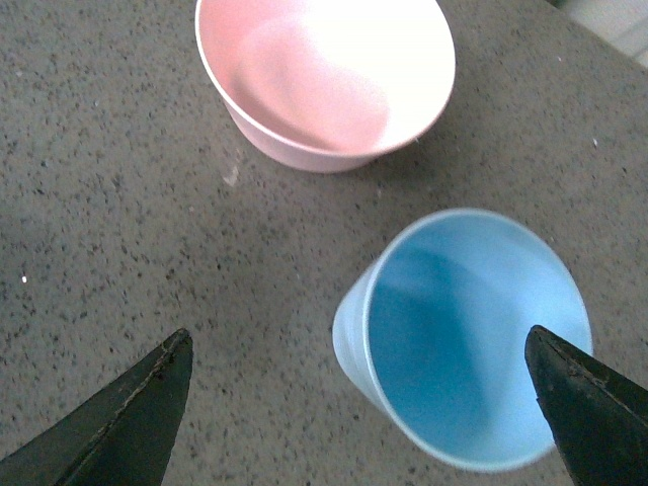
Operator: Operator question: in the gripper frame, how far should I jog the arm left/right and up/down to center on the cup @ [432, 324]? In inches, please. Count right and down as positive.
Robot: [1.8, 2.4]
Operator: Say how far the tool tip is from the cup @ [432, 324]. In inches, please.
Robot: 4.2
